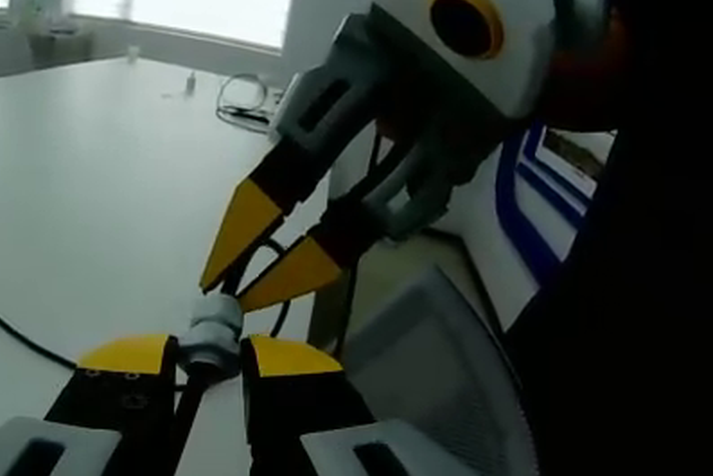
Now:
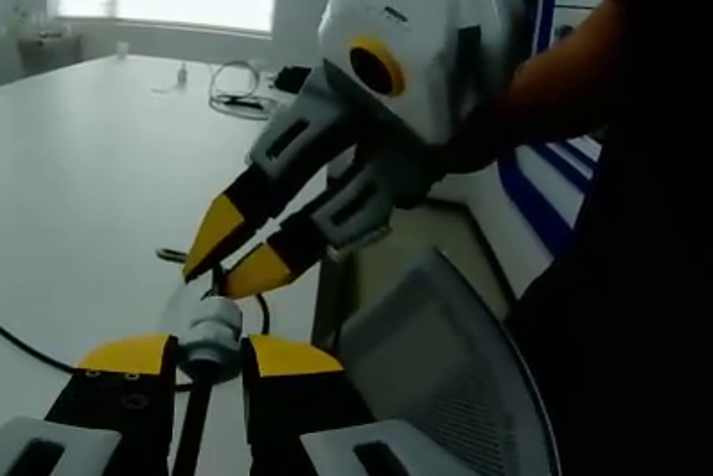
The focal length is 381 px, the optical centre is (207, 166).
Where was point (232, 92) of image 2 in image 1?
[239, 104]
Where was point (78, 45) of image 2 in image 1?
[89, 44]
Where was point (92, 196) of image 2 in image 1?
[94, 192]
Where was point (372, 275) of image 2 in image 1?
[362, 298]
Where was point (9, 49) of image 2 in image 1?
[21, 41]
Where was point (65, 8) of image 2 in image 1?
[79, 6]
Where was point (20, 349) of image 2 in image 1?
[12, 335]
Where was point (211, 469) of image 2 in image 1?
[198, 471]
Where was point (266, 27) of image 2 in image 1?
[277, 44]
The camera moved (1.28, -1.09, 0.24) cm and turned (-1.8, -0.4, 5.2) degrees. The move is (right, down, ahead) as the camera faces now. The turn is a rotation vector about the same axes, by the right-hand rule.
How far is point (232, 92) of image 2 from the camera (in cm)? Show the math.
In image 1: (239, 104)
Lens distortion: small
Without the rotation = (239, 104) rotated by (1.8, 0.4, -5.2) degrees = (236, 89)
Shift in x = 236 - 232 = 4 px, too small to triangulate
Estimated depth ≈ 143.1 cm
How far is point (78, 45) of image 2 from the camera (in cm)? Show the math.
In image 1: (89, 44)
Lens distortion: too large to triangulate
Estimated depth ≈ 275.0 cm
